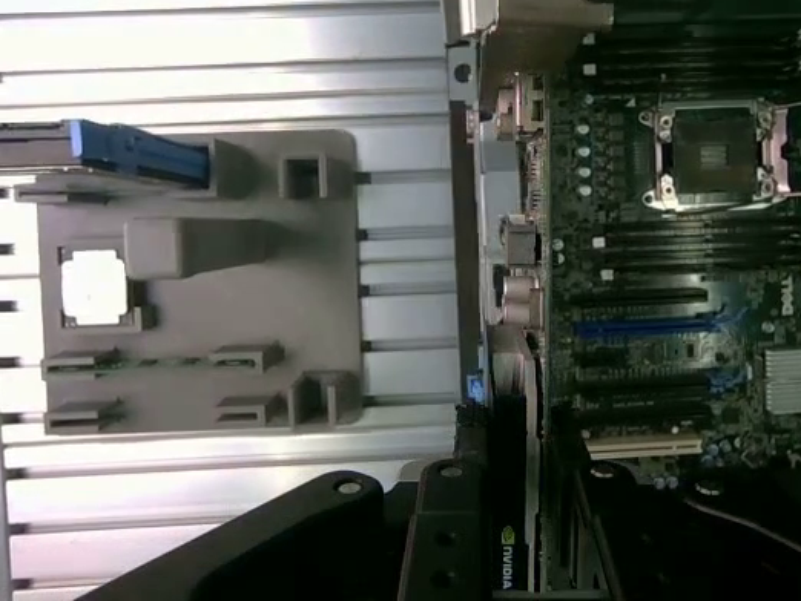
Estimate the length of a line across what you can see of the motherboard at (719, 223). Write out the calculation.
Real size ≈ 30.1 cm
Endpoints: (716, 31), (723, 465)
Size in pixels = √((723 - 716)² + (465 - 31)²) = 434 px
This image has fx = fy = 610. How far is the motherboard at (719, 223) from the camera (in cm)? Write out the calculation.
Distance from the camera = focal length · real size / size in pixels = 610 · 30.1 / 434 = 42.3 cm
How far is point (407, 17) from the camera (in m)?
0.426
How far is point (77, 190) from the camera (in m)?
0.378
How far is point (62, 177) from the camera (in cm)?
30.0
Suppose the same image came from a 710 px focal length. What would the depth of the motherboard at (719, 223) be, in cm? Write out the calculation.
Distance from the camera = focal length · real size / size in pixels = 710 · 30.1 / 434 = 49.2 cm
